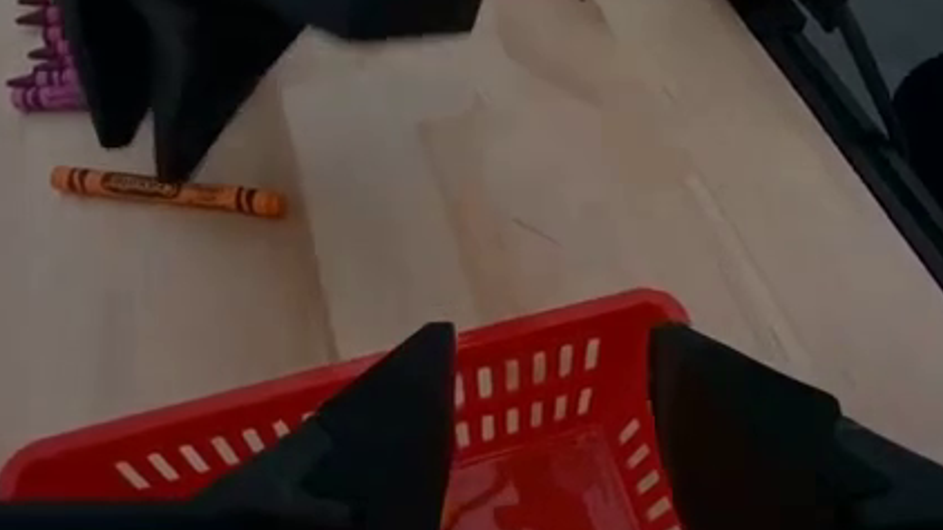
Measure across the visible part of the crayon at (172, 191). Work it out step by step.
Real size ≈ 8.6 cm
Edges: (52, 177), (284, 205)
Size in the image = √((284 - 52)² + (205 - 177)²) = 234 px
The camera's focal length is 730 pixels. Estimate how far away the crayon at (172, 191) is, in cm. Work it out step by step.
Distance = focal length × real size / size in the image = 730 × 8.6 / 234 = 26.8 cm
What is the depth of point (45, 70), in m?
0.284
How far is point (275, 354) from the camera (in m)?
0.227
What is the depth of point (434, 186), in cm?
26.3
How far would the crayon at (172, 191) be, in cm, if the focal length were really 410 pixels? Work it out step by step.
Distance = focal length × real size / size in the image = 410 × 8.6 / 234 = 15.1 cm
